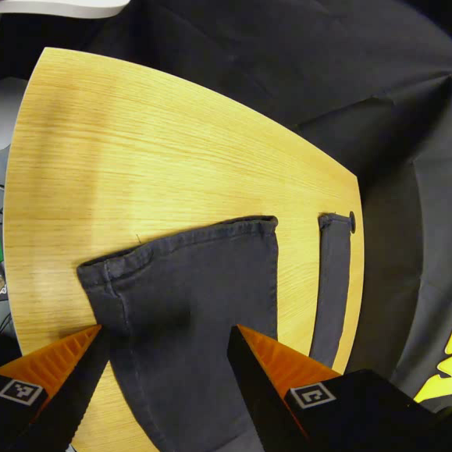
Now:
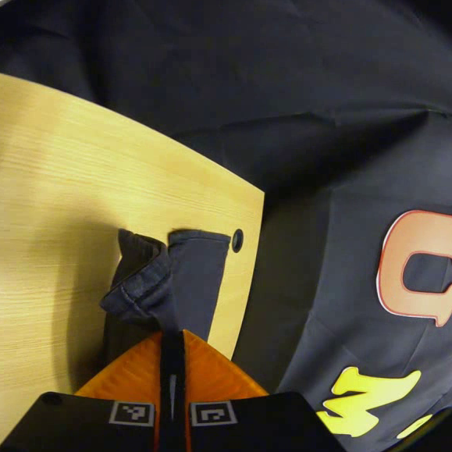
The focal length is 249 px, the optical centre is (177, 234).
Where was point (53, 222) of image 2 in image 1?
[253, 208]
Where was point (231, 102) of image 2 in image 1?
[304, 99]
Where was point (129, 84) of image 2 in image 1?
hidden
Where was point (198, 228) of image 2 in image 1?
[332, 211]
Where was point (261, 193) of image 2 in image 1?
[355, 176]
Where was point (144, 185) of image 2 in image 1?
[295, 174]
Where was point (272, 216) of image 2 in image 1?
[368, 197]
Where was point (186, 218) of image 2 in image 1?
[324, 204]
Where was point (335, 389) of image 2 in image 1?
[447, 349]
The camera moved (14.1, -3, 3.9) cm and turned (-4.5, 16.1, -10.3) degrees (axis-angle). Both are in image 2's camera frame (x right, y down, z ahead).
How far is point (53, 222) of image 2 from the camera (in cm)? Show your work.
Match in image 1: (253, 208)
Lens distortion: too large to triangulate
Estimated depth: about 23.4 cm
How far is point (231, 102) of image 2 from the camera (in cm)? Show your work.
Match in image 1: (304, 99)
Lens distortion: too large to triangulate
Estimated depth: about 58.6 cm
